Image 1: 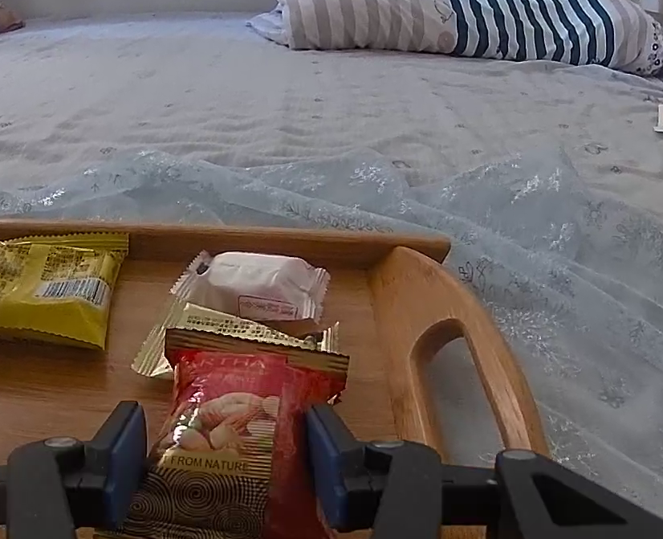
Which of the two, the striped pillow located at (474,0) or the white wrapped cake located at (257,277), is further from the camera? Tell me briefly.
The striped pillow, I'd say.

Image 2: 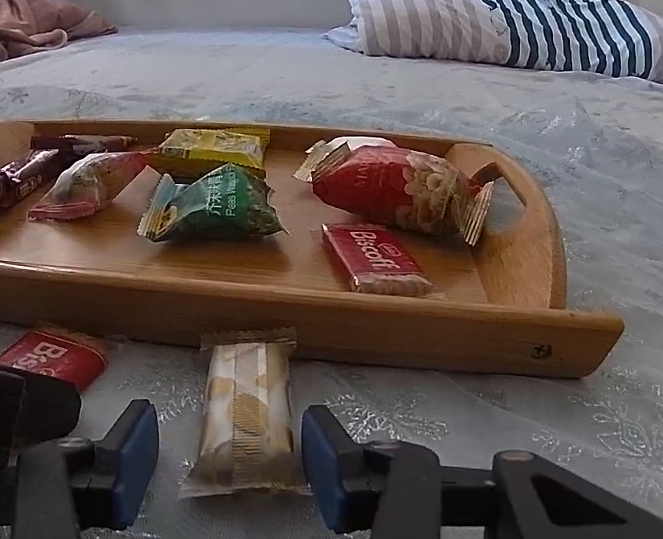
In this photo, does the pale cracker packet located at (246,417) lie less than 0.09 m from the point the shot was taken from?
no

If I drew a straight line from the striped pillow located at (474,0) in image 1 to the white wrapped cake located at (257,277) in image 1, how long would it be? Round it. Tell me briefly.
Approximately 1.04 m.

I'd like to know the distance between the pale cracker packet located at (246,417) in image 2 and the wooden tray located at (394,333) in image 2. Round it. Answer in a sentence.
It's about 0.07 m.

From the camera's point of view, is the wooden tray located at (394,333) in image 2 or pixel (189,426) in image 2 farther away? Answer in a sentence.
The wooden tray located at (394,333) in image 2 sits farther back.

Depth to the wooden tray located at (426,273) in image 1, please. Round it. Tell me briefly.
0.26 m, roughly.

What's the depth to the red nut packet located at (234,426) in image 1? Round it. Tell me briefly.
0.13 m or so.

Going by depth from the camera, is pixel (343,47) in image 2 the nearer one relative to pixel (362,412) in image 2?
no

